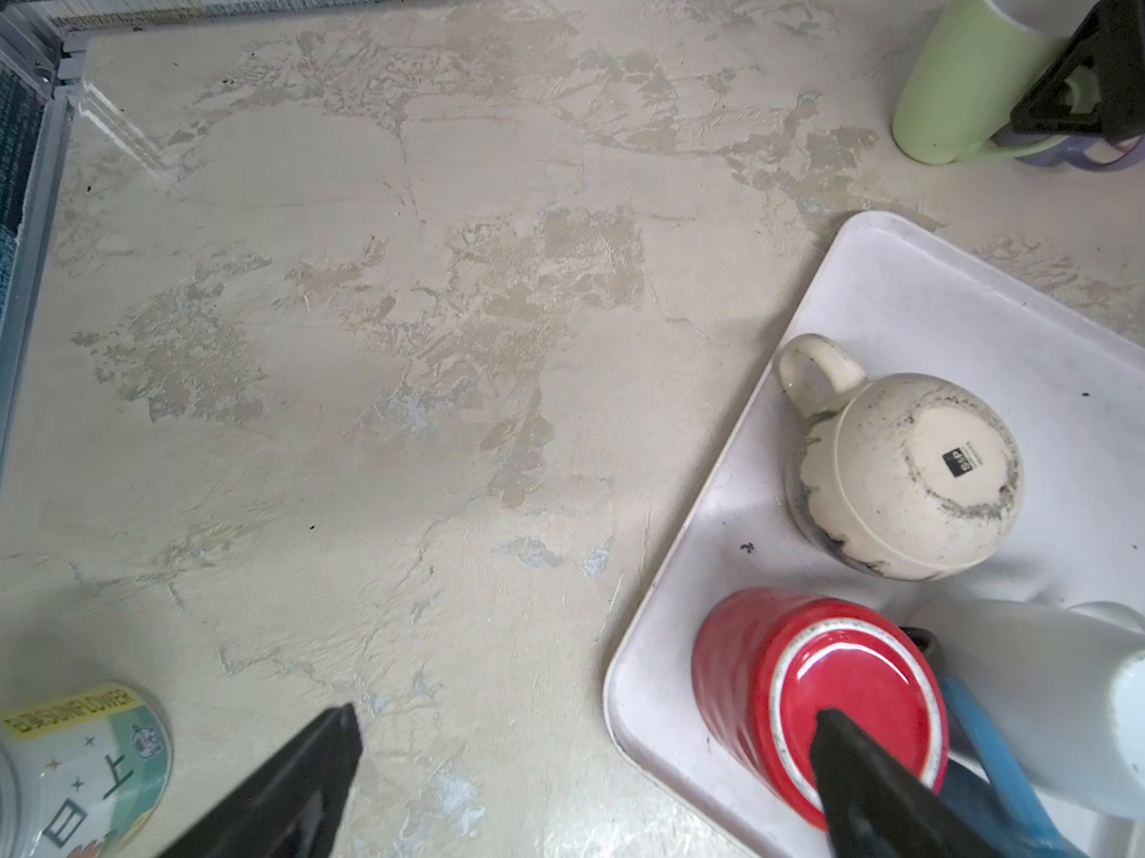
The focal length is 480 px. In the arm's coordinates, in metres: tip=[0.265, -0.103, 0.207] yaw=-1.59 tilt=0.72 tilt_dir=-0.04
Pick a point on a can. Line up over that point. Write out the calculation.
Can: at (37, 765)
Going straight down, the gripper lands at: (575, 596)
Offset right in the image: about -0.227 m
Offset up in the image: about -0.055 m
Image right, in the arm's axes = (cos(yaw), sin(yaw)) = (cos(-1.59), sin(-1.59)) = (-0.019, -1.000)
Image up, in the arm's axes = (-sin(yaw), cos(yaw)) = (1.000, -0.019)
Move = offset right * image right + offset up * image up = -0.227 * (-0.019, -1.000) + (-0.055) * (1.000, -0.019) = (-0.051, 0.228) m
Goal = tip + move = (0.265, -0.103) + (-0.051, 0.228) = (0.214, 0.125) m
Length of the move = sqrt((-0.051)^2 + 0.228^2) = 0.234 m
Lined up already (within 0.02 m)? 0.234 >= 0.02, so no
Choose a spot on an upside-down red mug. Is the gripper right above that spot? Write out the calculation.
Upside-down red mug: at (816, 684)
Going straight down, the gripper lands at: (575, 596)
Offset right in the image: about 0.098 m
Offset up in the image: about -0.025 m
Image right, in the arm's axes = (cos(yaw), sin(yaw)) = (cos(-1.59), sin(-1.59)) = (-0.019, -1.000)
Image up, in the arm's axes = (-sin(yaw), cos(yaw)) = (1.000, -0.019)
Move = offset right * image right + offset up * image up = 0.098 * (-0.019, -1.000) + (-0.025) * (1.000, -0.019) = (-0.027, -0.098) m
Goal = tip + move = (0.265, -0.103) + (-0.027, -0.098) = (0.238, -0.201) m
Length of the move = sqrt((-0.027)^2 + (-0.098)^2) = 0.102 m
Lined up (within 0.02 m)? 0.102 >= 0.02, so no
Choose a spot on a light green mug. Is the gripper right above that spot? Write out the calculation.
Light green mug: at (966, 81)
Going straight down, the gripper lands at: (575, 596)
Offset right in the image: about 0.265 m
Offset up in the image: about 0.306 m
Image right, in the arm's axes = (cos(yaw), sin(yaw)) = (cos(-1.59), sin(-1.59)) = (-0.019, -1.000)
Image up, in the arm's axes = (-sin(yaw), cos(yaw)) = (1.000, -0.019)
Move = offset right * image right + offset up * image up = 0.265 * (-0.019, -1.000) + 0.306 * (1.000, -0.019) = (0.301, -0.271) m
Goal = tip + move = (0.265, -0.103) + (0.301, -0.271) = (0.566, -0.374) m
Length of the move = sqrt(0.301^2 + (-0.271)^2) = 0.405 m
Lined up (within 0.02 m)? 0.405 >= 0.02, so no
